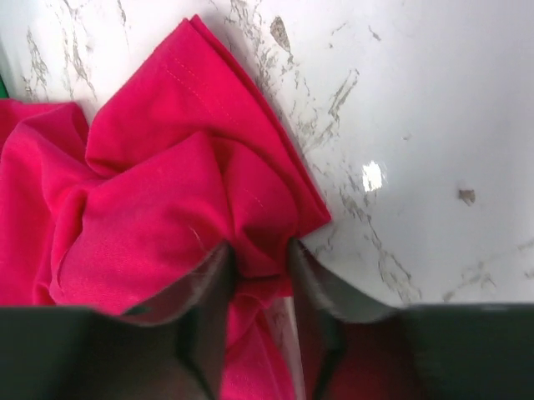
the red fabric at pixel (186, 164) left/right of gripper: left
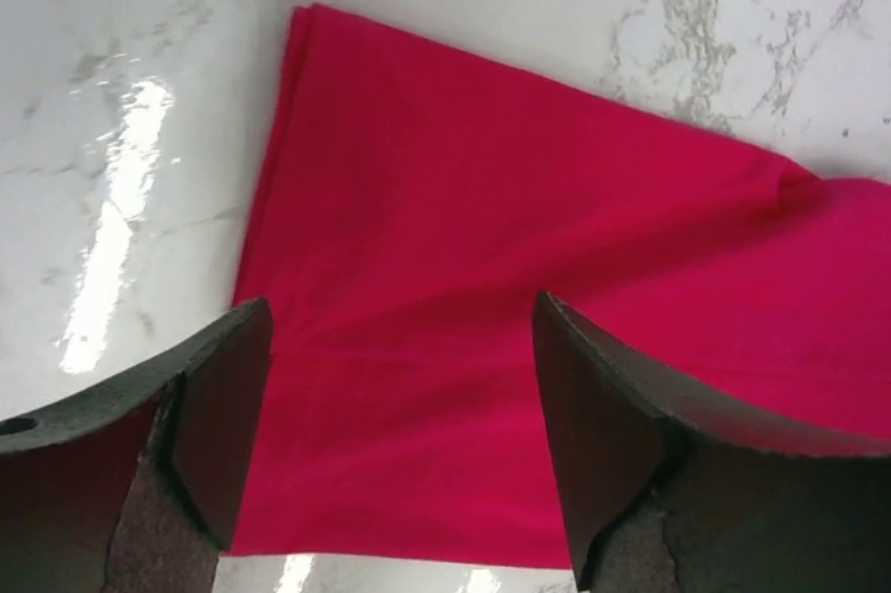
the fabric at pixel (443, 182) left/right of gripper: right
